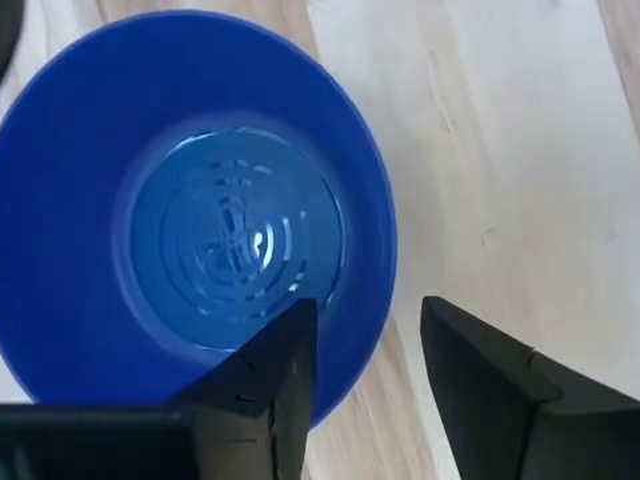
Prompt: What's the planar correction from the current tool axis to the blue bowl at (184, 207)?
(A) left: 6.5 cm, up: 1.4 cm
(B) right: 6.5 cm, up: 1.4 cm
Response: A

